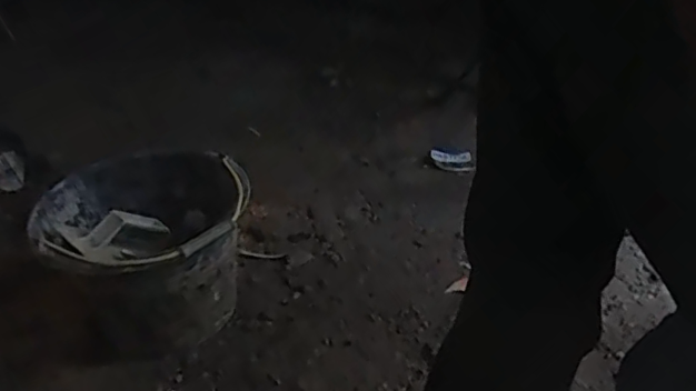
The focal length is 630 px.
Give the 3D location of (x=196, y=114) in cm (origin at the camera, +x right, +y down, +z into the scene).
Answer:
(-42.5, -22.6, 177.8)

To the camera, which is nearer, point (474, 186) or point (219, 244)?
point (219, 244)

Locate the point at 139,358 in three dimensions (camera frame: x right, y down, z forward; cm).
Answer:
(-27.8, 21.7, 84.6)

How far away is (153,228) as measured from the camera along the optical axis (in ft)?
2.821

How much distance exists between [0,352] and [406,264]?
0.597m

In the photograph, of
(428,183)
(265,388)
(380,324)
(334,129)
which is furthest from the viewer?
(334,129)

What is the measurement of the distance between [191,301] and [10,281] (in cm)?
36.2

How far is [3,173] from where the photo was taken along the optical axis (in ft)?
4.236

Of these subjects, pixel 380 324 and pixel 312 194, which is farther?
pixel 312 194

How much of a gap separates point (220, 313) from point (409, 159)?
0.554 metres

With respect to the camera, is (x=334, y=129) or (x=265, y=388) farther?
(x=334, y=129)

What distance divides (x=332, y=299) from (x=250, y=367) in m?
0.166

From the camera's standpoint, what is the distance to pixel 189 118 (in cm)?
175.3

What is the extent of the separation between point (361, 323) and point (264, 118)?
2.546 ft

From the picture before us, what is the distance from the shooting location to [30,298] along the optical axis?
3.106ft

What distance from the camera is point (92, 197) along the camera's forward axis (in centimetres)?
89.1

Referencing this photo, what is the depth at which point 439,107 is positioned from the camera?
1.440 meters

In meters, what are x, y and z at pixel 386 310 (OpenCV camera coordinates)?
(0.055, 0.165, 0.909)

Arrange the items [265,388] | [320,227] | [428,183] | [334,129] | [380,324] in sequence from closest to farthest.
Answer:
1. [265,388]
2. [380,324]
3. [320,227]
4. [428,183]
5. [334,129]

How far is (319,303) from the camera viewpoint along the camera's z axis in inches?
36.55

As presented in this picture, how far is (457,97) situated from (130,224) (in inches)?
33.12

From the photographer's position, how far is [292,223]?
1.112m

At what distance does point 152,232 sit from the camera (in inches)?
33.84
